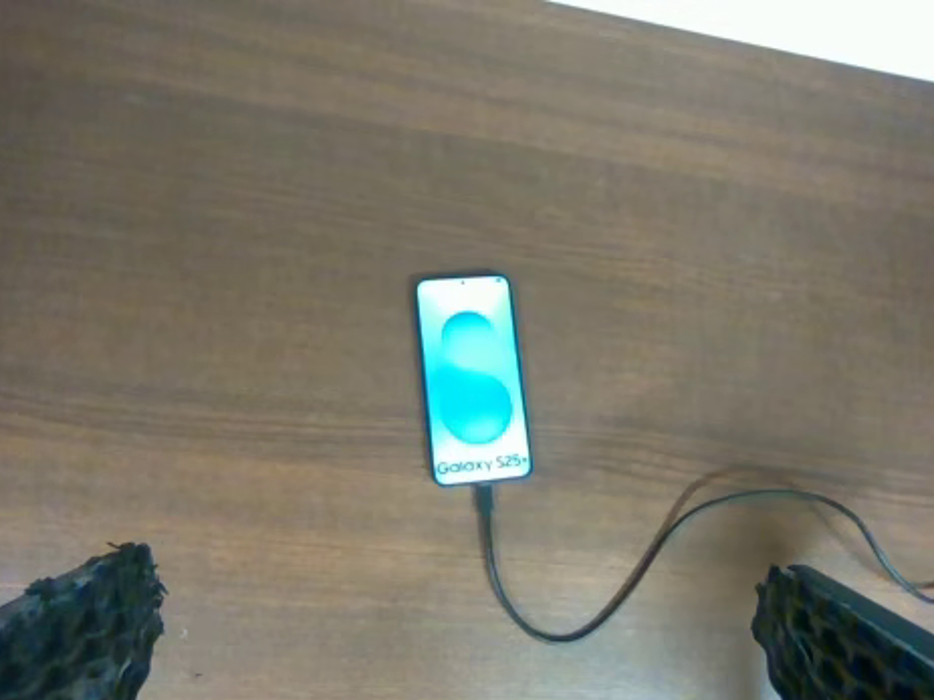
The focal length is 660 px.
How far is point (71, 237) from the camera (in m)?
0.474
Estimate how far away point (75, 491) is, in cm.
44.3
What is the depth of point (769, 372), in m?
0.556
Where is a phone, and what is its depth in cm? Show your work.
Position in the image: (477, 412)
Endpoints: (463, 276), (483, 481)
Apparent size = sqrt((483 - 463)**2 + (481 - 276)**2) = 206 px
Actual size ~ 15.8 cm
Depth = focal length * actual size / apparent size = 660 * 15.8 / 206 = 50.6 cm
